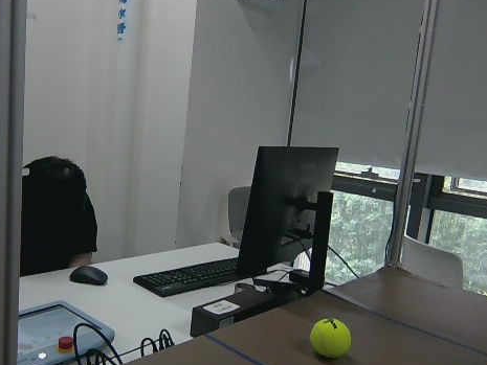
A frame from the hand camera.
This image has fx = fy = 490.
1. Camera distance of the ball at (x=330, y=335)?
84.4 cm
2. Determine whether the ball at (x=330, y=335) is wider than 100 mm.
no
